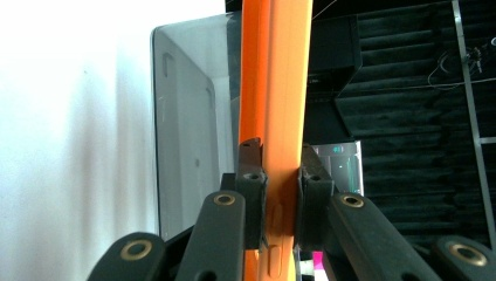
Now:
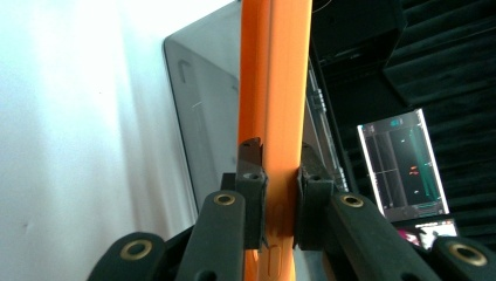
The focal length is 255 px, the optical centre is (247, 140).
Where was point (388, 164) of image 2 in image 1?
hidden
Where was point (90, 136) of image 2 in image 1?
[69, 118]
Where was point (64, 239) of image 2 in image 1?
[24, 229]
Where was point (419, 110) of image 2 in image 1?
[358, 142]
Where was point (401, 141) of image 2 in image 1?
[339, 166]
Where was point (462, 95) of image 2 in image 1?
[392, 136]
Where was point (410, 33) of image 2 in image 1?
[362, 72]
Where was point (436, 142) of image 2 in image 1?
[367, 172]
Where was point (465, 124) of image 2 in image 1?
[390, 161]
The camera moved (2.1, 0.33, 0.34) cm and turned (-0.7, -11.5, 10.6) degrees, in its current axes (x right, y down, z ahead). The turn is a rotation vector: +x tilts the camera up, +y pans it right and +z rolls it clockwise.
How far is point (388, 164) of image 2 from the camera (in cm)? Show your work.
Same point in image 1: hidden, so can't triangulate
Estimated depth ≈ 143.3 cm
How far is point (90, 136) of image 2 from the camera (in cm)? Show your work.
Same point in image 1: (69, 118)
Lens distortion: small
With the camera's turn undone = (69, 118) rotated by (0.7, 11.5, -10.6) degrees = (135, 143)
Shift in x = 135 - 90 = 45 px
Pixels from centre = 135 - 247 = -112 px
Depth = (focal length × move right - pixels from centre × move ahead) / shift = (255 × 2.1 - (-112) × 0.34) / 45 = (535.5 - (-38.08)) / 45 = 573.58 / 45 = 12.7 cm
